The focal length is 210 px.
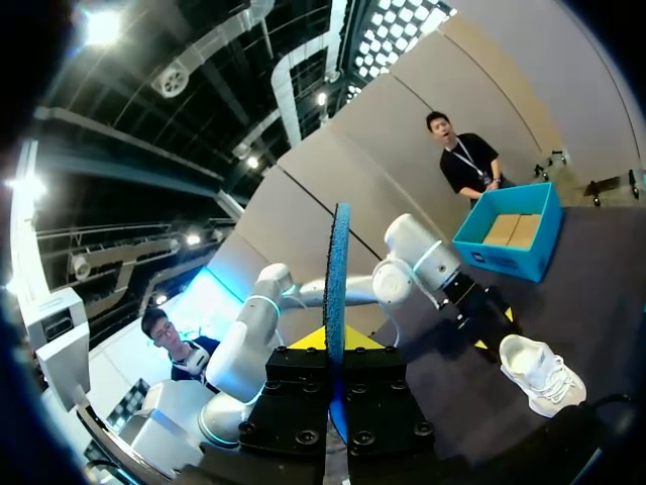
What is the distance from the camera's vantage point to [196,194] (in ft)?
16.034

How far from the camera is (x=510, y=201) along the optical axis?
634 mm

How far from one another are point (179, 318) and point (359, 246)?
1.744 m

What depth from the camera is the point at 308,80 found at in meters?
4.472

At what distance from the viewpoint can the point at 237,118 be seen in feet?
13.851

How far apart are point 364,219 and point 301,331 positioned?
4.144 feet

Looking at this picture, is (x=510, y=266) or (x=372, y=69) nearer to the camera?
(x=510, y=266)

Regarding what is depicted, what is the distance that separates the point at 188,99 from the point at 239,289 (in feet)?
13.079

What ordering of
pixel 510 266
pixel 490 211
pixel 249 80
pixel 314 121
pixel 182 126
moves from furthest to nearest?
1. pixel 314 121
2. pixel 249 80
3. pixel 182 126
4. pixel 490 211
5. pixel 510 266

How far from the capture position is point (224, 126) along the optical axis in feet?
13.572

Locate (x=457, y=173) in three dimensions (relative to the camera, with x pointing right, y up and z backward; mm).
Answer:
(975, 608, -1446)

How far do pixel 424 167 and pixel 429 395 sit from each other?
1.830 meters

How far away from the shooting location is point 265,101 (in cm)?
437.5

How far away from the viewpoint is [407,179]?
5.978 ft

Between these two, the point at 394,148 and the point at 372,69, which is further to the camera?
the point at 372,69

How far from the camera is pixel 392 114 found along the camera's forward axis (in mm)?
1614

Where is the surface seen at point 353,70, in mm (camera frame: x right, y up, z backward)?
(451, 4861, -4284)

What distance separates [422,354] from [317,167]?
151.8 centimetres

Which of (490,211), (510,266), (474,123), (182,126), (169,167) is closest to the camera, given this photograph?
(510,266)

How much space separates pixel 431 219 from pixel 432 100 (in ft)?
3.905

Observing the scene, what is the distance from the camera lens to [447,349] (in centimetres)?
56.6

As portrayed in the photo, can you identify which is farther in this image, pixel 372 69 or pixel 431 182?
pixel 372 69

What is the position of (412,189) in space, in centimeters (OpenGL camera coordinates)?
(70.1, 55.1, -184.8)
